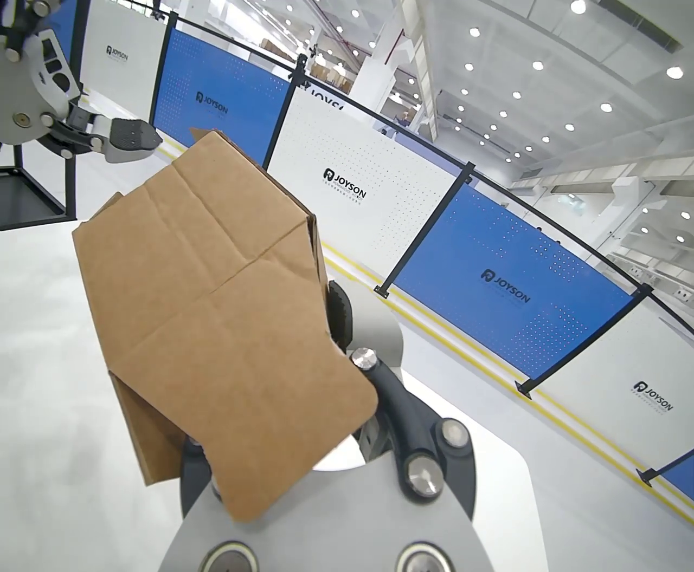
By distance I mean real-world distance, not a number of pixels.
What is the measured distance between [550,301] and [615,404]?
1010 millimetres

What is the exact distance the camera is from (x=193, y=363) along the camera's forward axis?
68 mm

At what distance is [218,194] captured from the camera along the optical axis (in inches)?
3.75

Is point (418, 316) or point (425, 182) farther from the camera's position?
point (418, 316)

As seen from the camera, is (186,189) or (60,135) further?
(60,135)

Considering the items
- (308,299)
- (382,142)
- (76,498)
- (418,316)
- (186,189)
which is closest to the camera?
(308,299)

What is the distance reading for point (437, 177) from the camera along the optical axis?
169.2 centimetres

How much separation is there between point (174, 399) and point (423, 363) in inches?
72.09

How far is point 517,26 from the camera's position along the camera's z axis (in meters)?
3.207

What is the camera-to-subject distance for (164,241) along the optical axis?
88 mm

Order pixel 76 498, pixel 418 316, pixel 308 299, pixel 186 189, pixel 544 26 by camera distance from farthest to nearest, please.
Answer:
pixel 544 26 > pixel 418 316 > pixel 76 498 > pixel 186 189 > pixel 308 299

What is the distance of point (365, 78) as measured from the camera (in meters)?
3.924

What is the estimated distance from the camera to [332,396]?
0.202ft

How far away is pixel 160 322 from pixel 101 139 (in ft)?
1.027

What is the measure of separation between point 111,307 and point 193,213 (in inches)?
1.54

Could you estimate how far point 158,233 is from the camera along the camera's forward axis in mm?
89

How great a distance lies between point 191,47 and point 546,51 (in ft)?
15.040

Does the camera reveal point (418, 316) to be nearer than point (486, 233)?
No

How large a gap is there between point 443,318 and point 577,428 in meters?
1.344

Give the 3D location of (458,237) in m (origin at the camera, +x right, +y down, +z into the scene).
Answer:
(0.894, -0.305, 1.930)

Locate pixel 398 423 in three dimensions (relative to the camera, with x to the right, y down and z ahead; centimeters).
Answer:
(1.5, 3.7, 6.6)

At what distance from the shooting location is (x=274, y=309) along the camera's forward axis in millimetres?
74

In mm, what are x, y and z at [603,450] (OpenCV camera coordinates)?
(2093, 1349, 1839)
